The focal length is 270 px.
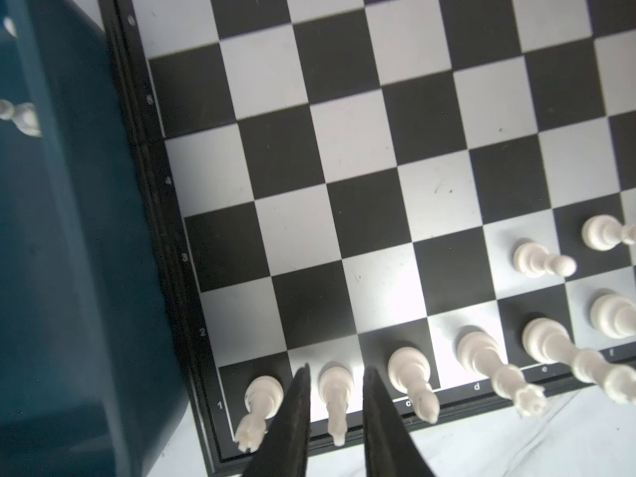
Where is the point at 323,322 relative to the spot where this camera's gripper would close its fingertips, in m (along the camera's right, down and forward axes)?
(-0.003, -0.010, 0.039)

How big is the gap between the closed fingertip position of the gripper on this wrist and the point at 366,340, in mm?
42

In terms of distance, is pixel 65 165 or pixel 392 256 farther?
pixel 392 256

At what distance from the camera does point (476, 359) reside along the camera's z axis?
11.9 cm

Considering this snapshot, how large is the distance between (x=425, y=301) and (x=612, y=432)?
5.72 inches

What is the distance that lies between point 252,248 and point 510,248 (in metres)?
0.13

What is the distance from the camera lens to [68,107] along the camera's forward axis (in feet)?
0.33

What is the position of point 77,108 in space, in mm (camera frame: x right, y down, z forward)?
(-87, -45, 104)

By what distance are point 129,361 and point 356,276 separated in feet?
0.31

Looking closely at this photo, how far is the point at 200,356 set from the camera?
0.14m

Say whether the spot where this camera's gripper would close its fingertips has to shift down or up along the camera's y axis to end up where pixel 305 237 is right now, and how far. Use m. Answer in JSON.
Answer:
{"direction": "up", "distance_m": 0.049}

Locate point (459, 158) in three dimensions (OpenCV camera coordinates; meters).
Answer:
(0.070, -0.037, 0.126)

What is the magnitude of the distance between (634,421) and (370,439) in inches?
7.52

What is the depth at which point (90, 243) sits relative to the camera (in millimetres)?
93

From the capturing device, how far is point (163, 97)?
134 millimetres

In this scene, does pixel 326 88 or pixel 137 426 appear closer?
pixel 137 426

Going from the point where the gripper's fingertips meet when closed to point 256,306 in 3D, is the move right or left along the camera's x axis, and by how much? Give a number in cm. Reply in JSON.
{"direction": "left", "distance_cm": 3.6}

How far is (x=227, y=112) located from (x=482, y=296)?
0.15 m

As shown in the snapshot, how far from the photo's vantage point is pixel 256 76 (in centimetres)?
13.0

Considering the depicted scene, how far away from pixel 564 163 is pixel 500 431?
0.474 ft

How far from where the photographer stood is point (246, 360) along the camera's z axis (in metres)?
0.14

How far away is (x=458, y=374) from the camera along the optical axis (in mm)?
131

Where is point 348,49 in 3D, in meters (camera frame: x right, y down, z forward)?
(0.015, -0.085, 0.127)

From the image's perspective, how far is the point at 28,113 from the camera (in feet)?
0.49

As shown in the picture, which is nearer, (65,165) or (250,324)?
(65,165)
